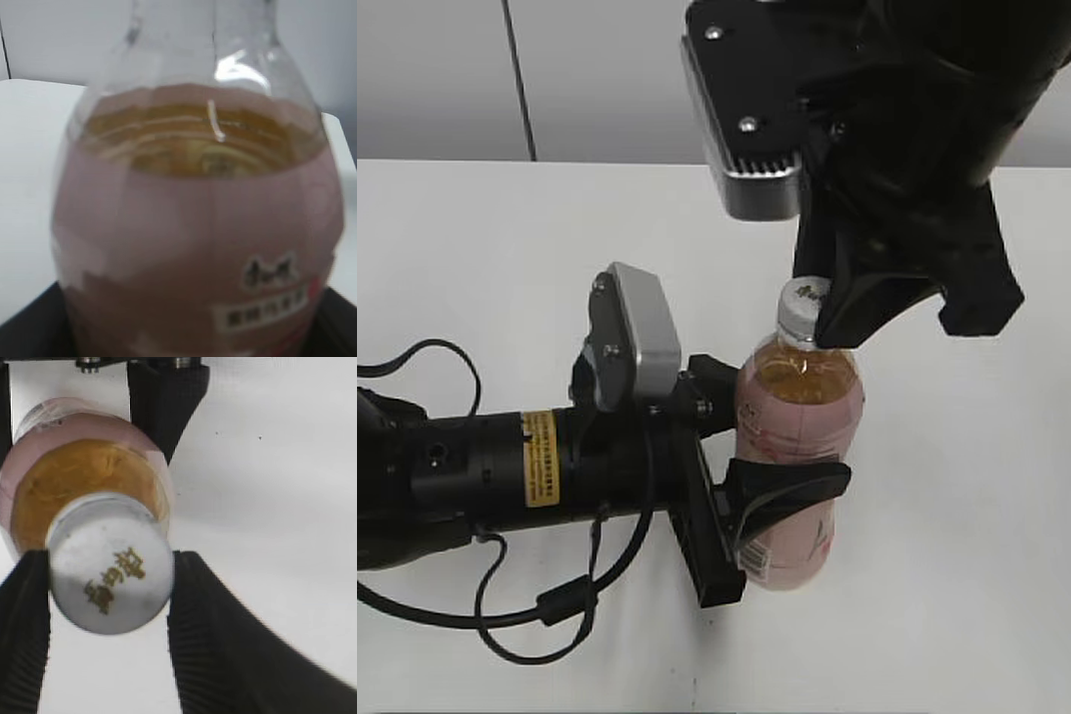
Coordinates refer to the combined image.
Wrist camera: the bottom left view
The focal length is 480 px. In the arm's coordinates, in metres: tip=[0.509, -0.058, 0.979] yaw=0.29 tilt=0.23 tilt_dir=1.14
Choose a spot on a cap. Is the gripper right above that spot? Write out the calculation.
Cap: at (110, 579)
Going straight down, the gripper lands at: (112, 590)
Error right in the picture ≈ -0.002 m
Error up in the picture ≈ 0.010 m
Picture right, in the arm's axes = (cos(yaw), sin(yaw)) = (cos(0.29), sin(0.29)) = (0.958, 0.286)
Picture up, in the arm's axes = (-sin(yaw), cos(yaw)) = (-0.286, 0.958)
Move = error right × picture right + error up × picture up = -0.002 × (0.958, 0.286) + 0.010 × (-0.286, 0.958) = (-0.005, 0.009) m
New position = tip + move = (0.509, -0.058) + (-0.005, 0.009) = (0.504, -0.049) m
Distance to move = √((-0.005)² + 0.009²) = 0.010 m
Lined up (within 0.02 m)? 0.010 < 0.02, so yes
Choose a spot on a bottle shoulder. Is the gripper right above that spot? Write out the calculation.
Bottle shoulder: at (86, 482)
Going straight down, the gripper lands at: (112, 590)
Error right in the picture ≈ -0.003 m
Error up in the picture ≈ 0.024 m
Picture right, in the arm's axes = (cos(yaw), sin(yaw)) = (cos(0.29), sin(0.29)) = (0.958, 0.286)
Picture up, in the arm's axes = (-sin(yaw), cos(yaw)) = (-0.286, 0.958)
Move = error right × picture right + error up × picture up = -0.003 × (0.958, 0.286) + 0.024 × (-0.286, 0.958) = (-0.010, 0.022) m
New position = tip + move = (0.509, -0.058) + (-0.010, 0.022) = (0.499, -0.036) m
Distance to move = √((-0.010)² + 0.022²) = 0.024 m
Lined up (within 0.02 m)? 0.024 ≥ 0.02, so no
